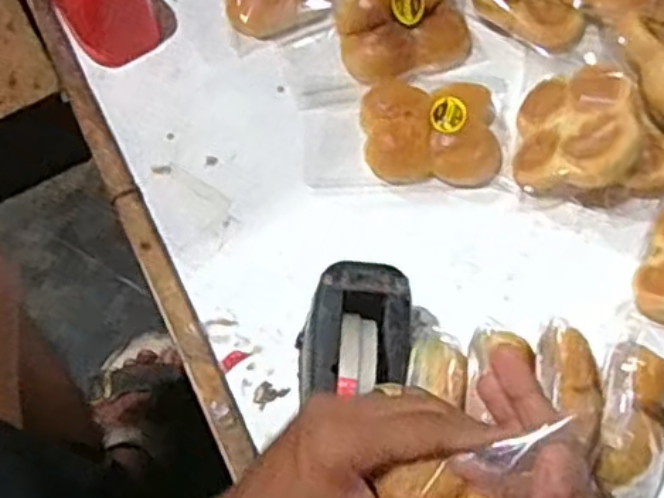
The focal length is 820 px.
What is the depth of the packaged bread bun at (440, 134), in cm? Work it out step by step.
Edge pixels: (362, 134), (497, 134)
Real size ≈ 12.5 cm
Apparent size = 497 − 362 = 135 px
Distance from the camera = focal length × real size / apparent size = 820 × 12.5 / 135 = 75.9 cm
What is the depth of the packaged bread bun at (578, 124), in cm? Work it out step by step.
Edge pixels: (586, 66), (586, 197)
Real size ≈ 11.7 cm
Apparent size = 197 − 66 = 131 px
Distance from the camera = focal length × real size / apparent size = 820 × 11.7 / 131 = 73.2 cm
